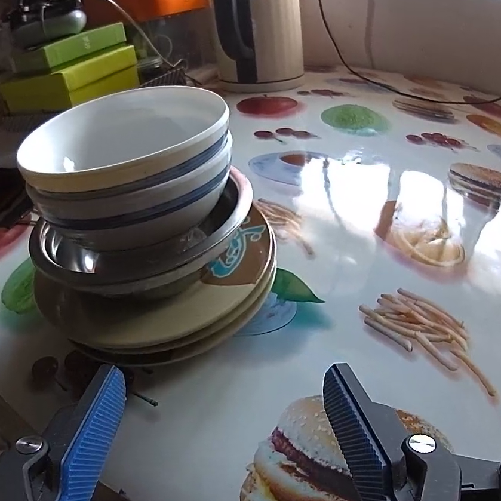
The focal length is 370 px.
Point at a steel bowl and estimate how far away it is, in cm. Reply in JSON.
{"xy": [157, 270], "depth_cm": 16.2}
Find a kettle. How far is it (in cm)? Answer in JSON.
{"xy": [257, 36], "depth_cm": 45.5}
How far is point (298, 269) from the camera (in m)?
0.23
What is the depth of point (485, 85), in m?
0.50
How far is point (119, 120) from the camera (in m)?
0.20
